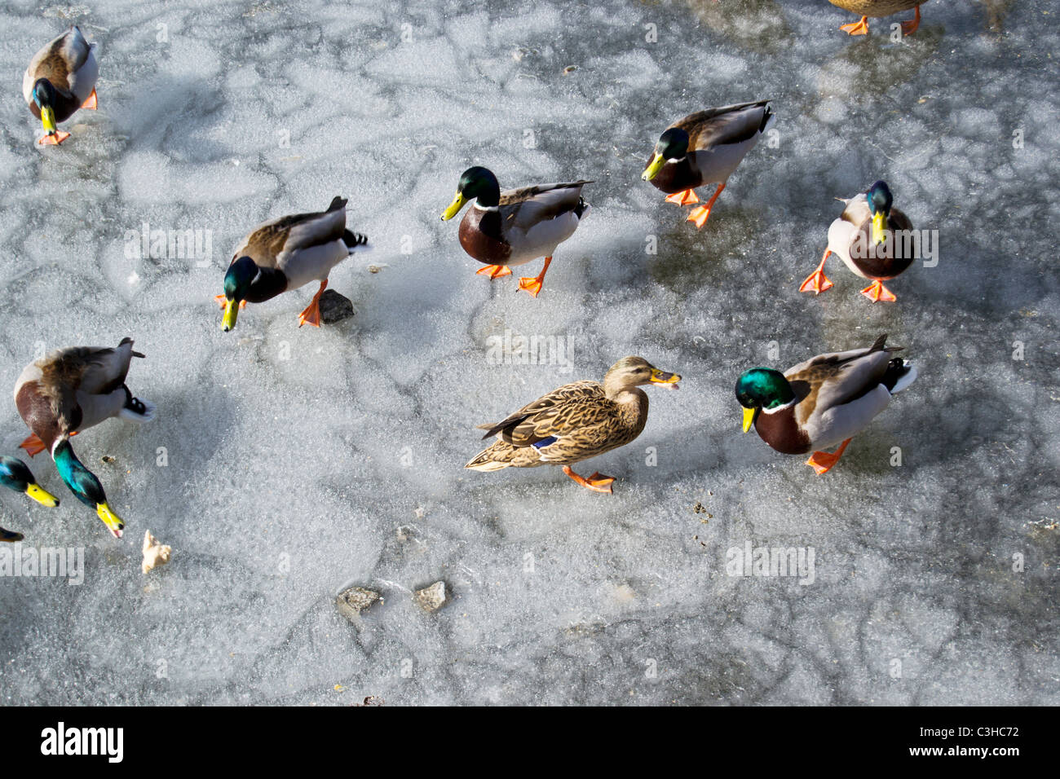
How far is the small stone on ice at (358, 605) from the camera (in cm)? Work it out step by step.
Endpoints: (344, 615), (376, 590)
Physical size ≈ 17.0 cm
Size in the image = √((376 − 344)² + (615 − 590)²) = 41 px
Focal length ≈ 860 px
Distance from the camera = focal length × physical size / size in the image = 860 × 17.0 / 41 = 356.6 cm
